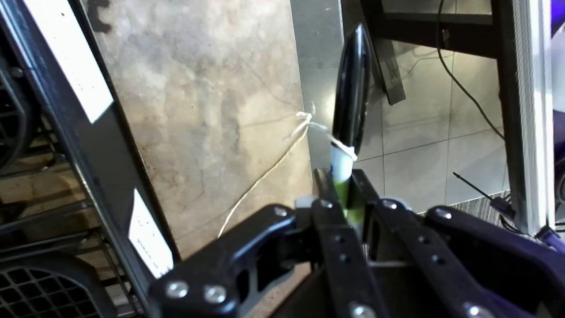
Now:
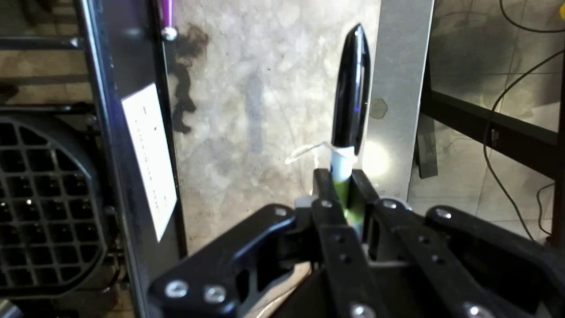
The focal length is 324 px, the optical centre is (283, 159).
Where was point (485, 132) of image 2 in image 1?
[436, 35]
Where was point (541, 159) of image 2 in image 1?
[488, 43]
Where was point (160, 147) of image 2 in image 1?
[74, 38]
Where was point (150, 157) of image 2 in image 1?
[60, 39]
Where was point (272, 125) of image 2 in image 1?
[193, 10]
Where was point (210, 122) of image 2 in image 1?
[128, 17]
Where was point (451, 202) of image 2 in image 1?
[424, 124]
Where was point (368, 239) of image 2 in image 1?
on the gripper
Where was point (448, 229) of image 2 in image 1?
on the gripper
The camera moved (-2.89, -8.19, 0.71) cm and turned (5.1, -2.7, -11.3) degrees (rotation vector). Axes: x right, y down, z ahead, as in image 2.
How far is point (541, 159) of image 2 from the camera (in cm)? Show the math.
Match in image 1: (488, 43)
Lens distortion: small
With the camera's turn undone = (488, 43) rotated by (-5.1, 2.7, 11.3) degrees = (521, 115)
Parallax in y = 115 - 159 = -44 px
Pixels from centre = 115 - 159 = -44 px
Depth = (focal length * move down - pixels from centre * move ahead) / parallax = (324 * (-8.19) - (-44) * 0.71) / (-44) = (-2653.56 - (-31.24)) / (-44) = -2622.32 / (-44) = 59.6 cm
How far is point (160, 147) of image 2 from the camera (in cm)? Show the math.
Match in image 1: (74, 38)
Lens distortion: small
With the camera's turn undone = (74, 38) rotated by (-5.1, 2.7, 11.3) degrees = (124, 38)
Parallax in y = 38 - 147 = -109 px
Pixels from centre = 38 - 159 = -121 px
Depth = (focal length * move down - pixels from centre * move ahead) / parallax = (324 * (-8.19) - (-121) * 0.71) / (-109) = (-2653.56 - (-85.91)) / (-109) = -2567.65 / (-109) = 23.6 cm
